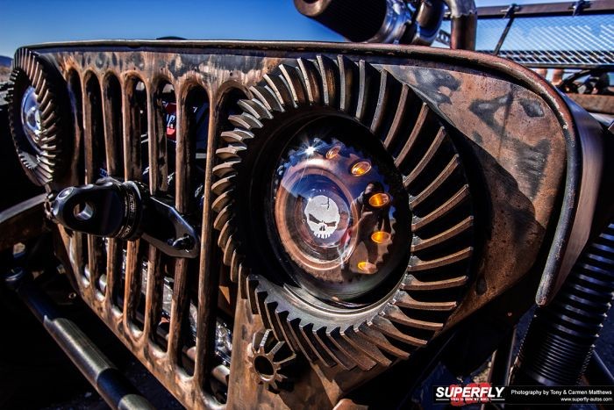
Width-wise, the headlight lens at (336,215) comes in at 162 millimetres.
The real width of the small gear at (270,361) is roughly 63 millimetres.
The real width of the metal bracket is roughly 73 millimetres.
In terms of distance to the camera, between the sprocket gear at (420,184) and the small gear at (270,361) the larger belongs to the small gear.
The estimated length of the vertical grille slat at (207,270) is 333 millimetres.
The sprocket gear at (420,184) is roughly 265 millimetres across.
